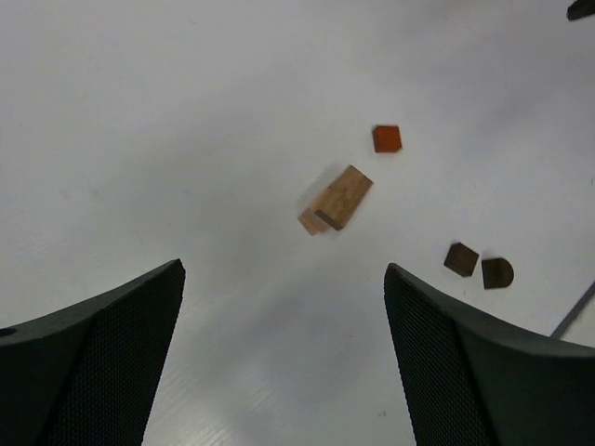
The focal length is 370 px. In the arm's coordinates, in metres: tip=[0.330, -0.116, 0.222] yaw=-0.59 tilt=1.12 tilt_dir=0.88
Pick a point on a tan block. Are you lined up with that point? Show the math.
Tan block: at (339, 197)
Spot straight below the gripper: (244, 293)
Error right in the image ~ 0.082 m
Error up in the image ~ 0.090 m
Image right, in the arm's axes = (cos(yaw), sin(yaw)) = (cos(-0.59), sin(-0.59)) = (0.831, -0.556)
Image up, in the arm's axes = (-sin(yaw), cos(yaw)) = (0.556, 0.831)
Move = error right * image right + error up * image up = 0.082 * (0.831, -0.556) + 0.090 * (0.556, 0.831) = (0.118, 0.029) m
Goal = tip + move = (0.330, -0.116) + (0.118, 0.029) = (0.448, -0.087) m
Length of the move = sqrt(0.118**2 + 0.029**2) = 0.122 m
Lined up (within 0.02 m)? 0.122 >= 0.02, so no
